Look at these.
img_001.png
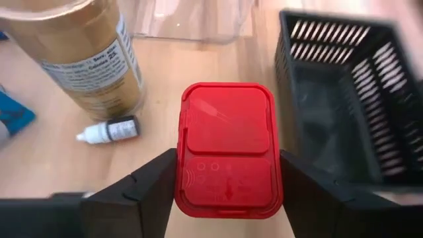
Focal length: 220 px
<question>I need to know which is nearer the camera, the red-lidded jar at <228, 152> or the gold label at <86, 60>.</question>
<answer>the red-lidded jar</answer>
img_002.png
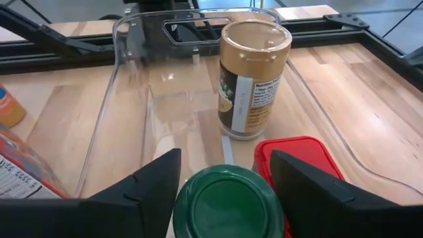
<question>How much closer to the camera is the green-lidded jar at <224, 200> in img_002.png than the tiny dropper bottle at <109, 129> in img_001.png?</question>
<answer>0.084 m</answer>
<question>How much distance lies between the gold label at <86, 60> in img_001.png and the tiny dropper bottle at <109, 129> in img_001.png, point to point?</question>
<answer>approximately 0.069 m</answer>
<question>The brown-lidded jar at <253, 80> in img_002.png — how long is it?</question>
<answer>approximately 0.122 m</answer>
